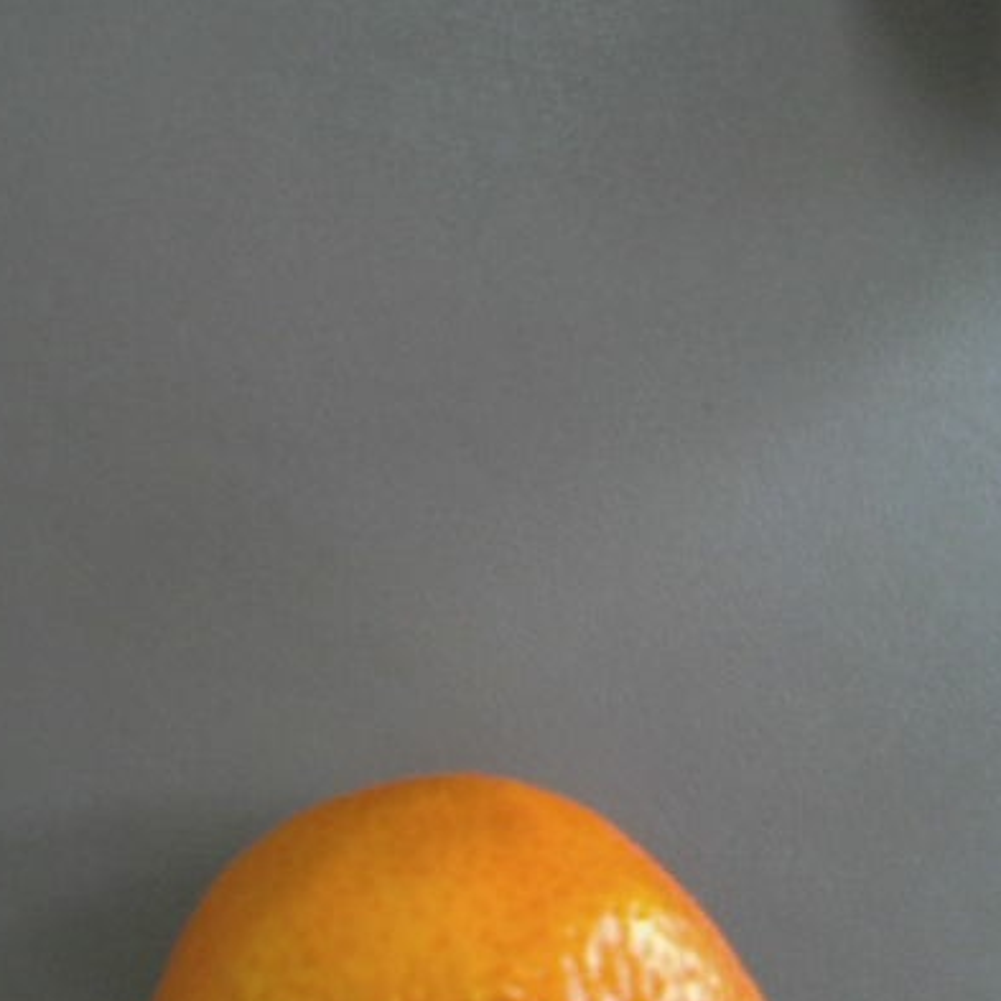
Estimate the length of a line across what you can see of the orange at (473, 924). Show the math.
Actual size ≈ 5.7 cm
Endpoints: (189, 924), (711, 924)
Size in the image = 711 − 189 = 522 px
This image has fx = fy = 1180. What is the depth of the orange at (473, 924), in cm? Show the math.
Depth = focal length × actual size ÷ size in the image = 1180 × 5.7 ÷ 522 = 12.9 cm
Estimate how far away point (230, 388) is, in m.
0.17
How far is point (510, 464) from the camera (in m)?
0.17
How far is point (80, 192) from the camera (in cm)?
17.6
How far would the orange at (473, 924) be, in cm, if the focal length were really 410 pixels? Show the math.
Depth = focal length × actual size ÷ size in the image = 410 × 5.7 ÷ 522 = 4.5 cm
